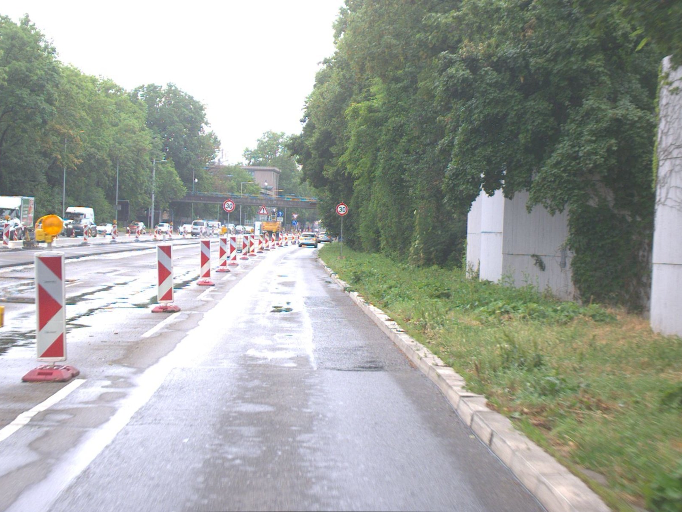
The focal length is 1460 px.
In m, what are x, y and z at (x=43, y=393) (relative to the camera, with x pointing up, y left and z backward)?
(-1.25, 2.71, -13.27)

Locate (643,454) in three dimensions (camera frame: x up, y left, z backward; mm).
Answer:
(-1206, -1852, -8984)

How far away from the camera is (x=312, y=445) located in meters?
10.5

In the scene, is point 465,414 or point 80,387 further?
point 80,387

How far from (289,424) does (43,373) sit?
3.71m

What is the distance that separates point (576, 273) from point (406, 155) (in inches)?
919

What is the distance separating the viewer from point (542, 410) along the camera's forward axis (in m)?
11.7

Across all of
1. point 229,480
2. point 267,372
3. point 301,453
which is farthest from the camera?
point 267,372

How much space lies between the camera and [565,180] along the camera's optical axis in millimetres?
26879

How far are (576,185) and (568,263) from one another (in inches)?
230

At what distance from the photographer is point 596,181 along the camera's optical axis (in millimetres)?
28198

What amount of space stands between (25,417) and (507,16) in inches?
862

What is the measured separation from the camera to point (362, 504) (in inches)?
327

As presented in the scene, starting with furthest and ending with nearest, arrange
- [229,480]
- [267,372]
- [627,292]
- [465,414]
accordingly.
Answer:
[627,292] > [267,372] > [465,414] > [229,480]

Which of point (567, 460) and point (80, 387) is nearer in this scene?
point (567, 460)

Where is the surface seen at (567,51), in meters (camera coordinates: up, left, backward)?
(3.90, -4.36, -28.18)

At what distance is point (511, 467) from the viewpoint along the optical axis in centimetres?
971

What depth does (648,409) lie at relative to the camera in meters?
11.2

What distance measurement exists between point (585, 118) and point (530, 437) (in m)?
17.8

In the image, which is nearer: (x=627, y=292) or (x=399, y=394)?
(x=399, y=394)

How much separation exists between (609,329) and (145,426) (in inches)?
416

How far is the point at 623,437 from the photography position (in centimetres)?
1000

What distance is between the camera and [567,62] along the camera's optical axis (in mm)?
29699
